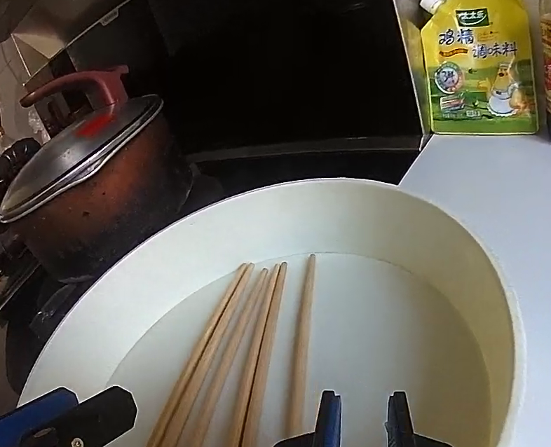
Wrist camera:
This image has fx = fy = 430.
Find the distance between the spot at (36, 94) and the camera.
34.0 centimetres.
Can you tell how far the bowl seen at (486, 280) is from the camera?
17.9 centimetres.
Distance from the spot at (64, 335) to the bowl seen at (486, 280)?
27.2 centimetres.
camera to the spot at (64, 335) longer than camera to the spot at (130, 134)?
No.
